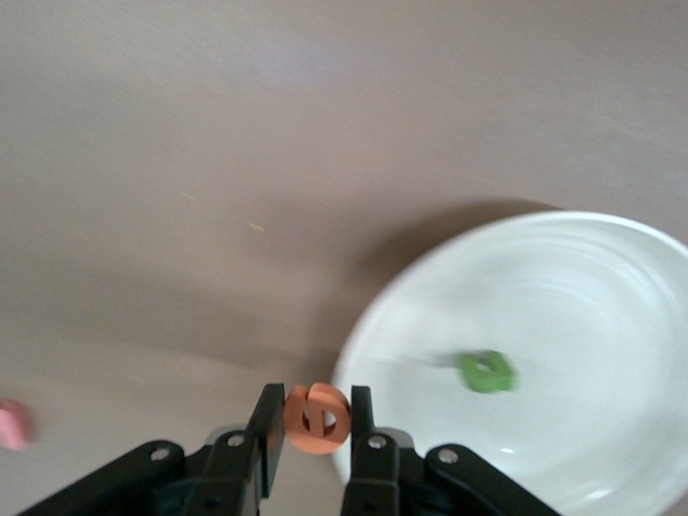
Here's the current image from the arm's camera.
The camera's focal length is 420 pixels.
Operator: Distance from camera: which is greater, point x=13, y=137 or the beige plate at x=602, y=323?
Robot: beige plate at x=602, y=323
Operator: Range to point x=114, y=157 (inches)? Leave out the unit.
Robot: 7.2
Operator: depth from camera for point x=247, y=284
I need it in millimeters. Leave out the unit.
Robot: 203
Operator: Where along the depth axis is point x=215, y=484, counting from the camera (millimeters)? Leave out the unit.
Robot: 95
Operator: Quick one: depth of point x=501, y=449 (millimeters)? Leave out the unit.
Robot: 231
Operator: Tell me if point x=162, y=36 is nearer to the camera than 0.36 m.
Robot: Yes
